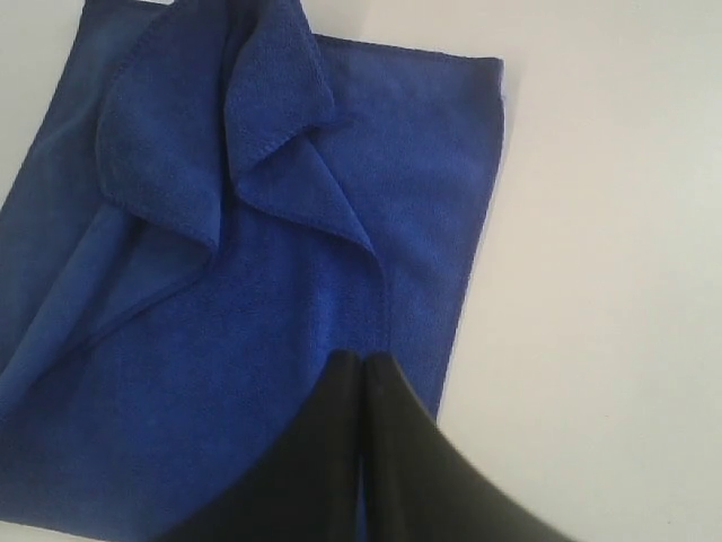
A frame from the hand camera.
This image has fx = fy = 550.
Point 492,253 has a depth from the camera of 31 cm.
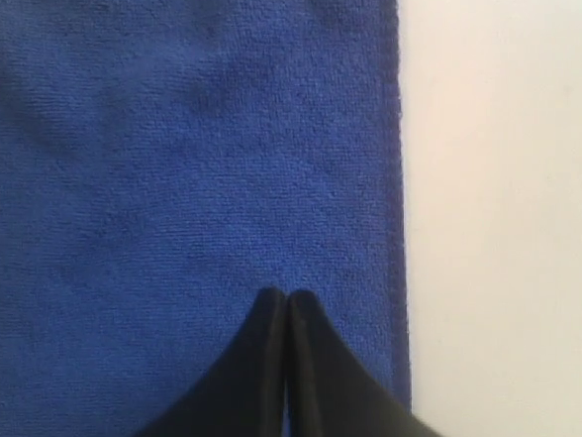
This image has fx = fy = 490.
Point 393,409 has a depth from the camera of 7 cm.
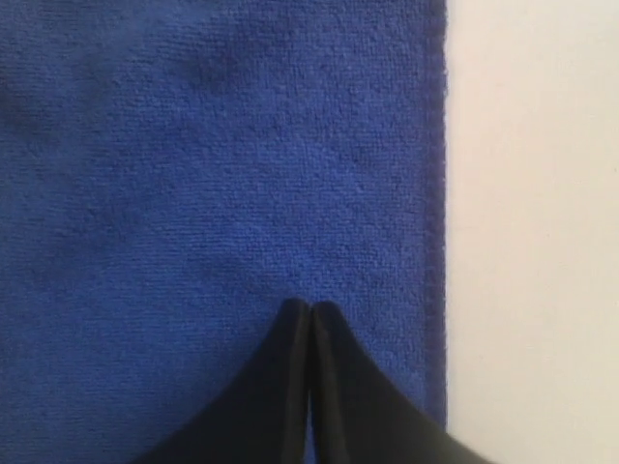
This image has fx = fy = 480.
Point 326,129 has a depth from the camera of 12 cm.
